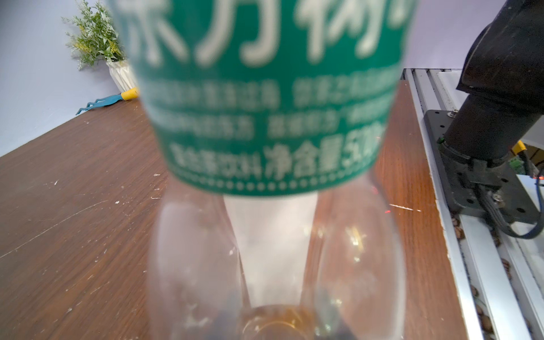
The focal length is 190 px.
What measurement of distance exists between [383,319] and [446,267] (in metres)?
0.08

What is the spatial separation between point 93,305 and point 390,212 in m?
0.30

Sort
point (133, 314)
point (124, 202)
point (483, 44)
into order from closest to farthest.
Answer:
point (133, 314)
point (483, 44)
point (124, 202)

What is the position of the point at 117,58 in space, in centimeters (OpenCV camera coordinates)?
(-37.3, -28.3, 45.9)

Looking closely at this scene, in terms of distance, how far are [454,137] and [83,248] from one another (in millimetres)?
451

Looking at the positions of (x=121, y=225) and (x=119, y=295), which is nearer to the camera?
(x=119, y=295)

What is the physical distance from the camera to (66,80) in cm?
46.1

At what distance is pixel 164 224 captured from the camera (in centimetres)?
20.4

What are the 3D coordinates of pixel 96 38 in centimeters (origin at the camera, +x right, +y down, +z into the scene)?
(-40.8, -31.5, 44.4)

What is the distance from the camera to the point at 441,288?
159 millimetres

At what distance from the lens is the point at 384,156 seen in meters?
0.27

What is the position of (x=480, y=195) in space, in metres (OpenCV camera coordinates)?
(0.219, 0.011, 0.199)

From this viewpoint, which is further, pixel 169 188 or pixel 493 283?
pixel 169 188

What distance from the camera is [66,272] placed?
7.49 inches

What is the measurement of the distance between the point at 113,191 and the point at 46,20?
0.47 meters

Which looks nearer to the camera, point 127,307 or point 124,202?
point 127,307

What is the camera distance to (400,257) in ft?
0.58

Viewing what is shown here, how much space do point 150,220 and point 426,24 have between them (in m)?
0.59

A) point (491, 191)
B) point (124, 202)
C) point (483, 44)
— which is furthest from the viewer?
point (124, 202)

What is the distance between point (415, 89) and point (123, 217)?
1.779 ft

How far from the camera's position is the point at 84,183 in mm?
280

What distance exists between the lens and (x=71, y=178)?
0.29 m

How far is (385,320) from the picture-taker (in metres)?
0.14
